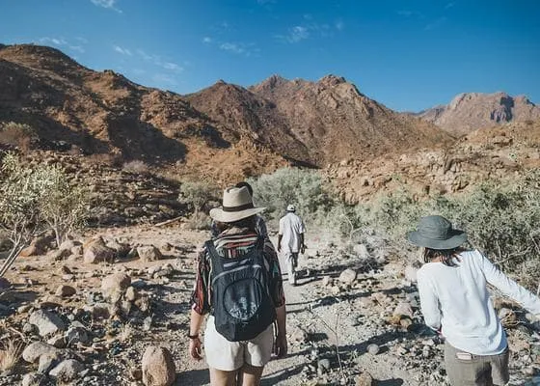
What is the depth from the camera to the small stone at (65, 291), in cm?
584.0
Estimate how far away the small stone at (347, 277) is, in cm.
677.3
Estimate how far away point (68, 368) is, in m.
3.52
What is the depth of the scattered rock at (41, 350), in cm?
375.2
